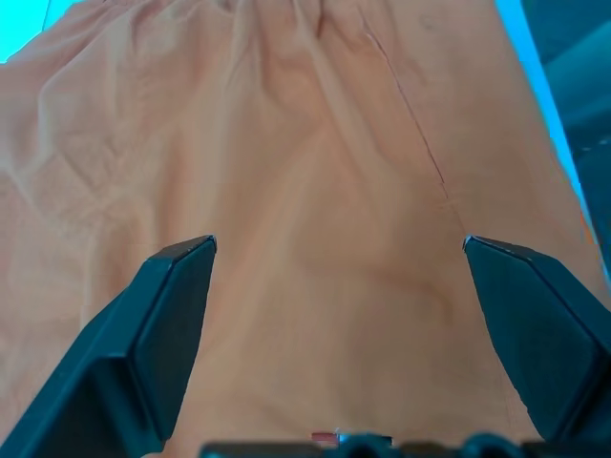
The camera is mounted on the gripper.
[request] Is point (315, 367) nearer to the point the photo was taken from than the spot at (315, 143)? Answer yes or no.
[reply] yes
[request] What distance is point (443, 101) from the camera at? Round it.
[reply] 0.18 meters
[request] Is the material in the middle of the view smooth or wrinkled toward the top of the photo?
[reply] It is wrinkled, with several creases running down from the top.
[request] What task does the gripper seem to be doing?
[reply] Handling or folding cloth
[request] How far is point (228, 85) from me, looking through this camera? Round it.
[reply] 0.21 meters
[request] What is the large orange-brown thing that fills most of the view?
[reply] It is a piece of cloth, possibly a garment, spread out flat.
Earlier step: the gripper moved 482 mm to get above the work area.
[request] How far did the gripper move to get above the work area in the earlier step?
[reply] 482 mm
